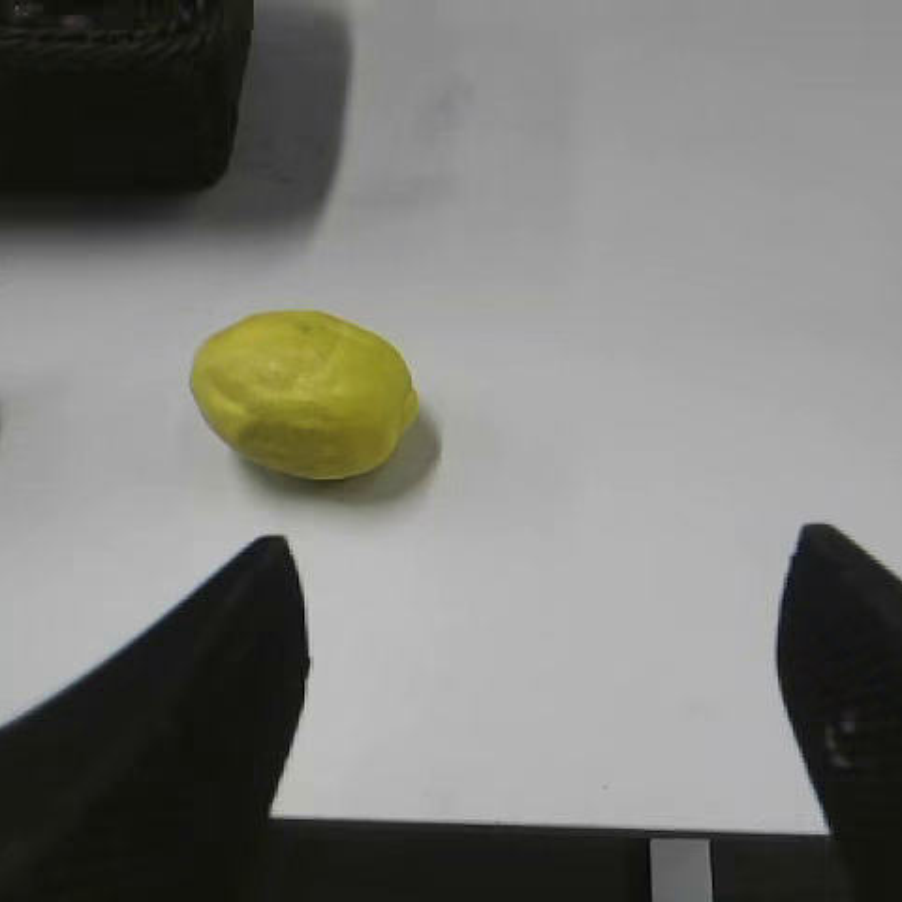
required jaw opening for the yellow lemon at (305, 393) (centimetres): 8.6
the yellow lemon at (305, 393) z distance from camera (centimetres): 34.6
